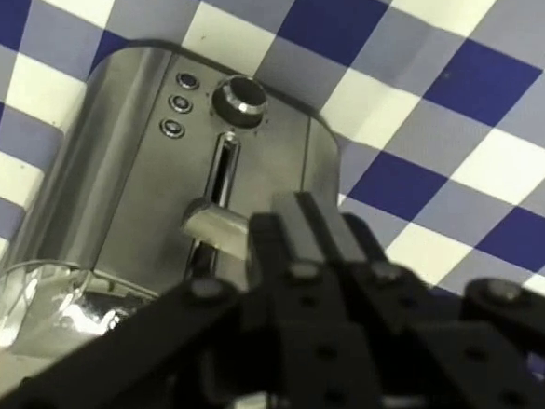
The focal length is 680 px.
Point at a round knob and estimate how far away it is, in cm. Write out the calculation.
Pixel: (238, 99)
Endpoints: (222, 82), (261, 121)
Size in the image = √((261 − 222)² + (121 − 82)²) = 55 px
Actual size ≈ 2.8 cm
Distance = focal length × actual size / size in the image = 680 × 2.8 / 55 = 34.6 cm
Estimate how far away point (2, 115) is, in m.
0.439
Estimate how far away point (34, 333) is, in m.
0.277
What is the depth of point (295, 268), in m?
0.129
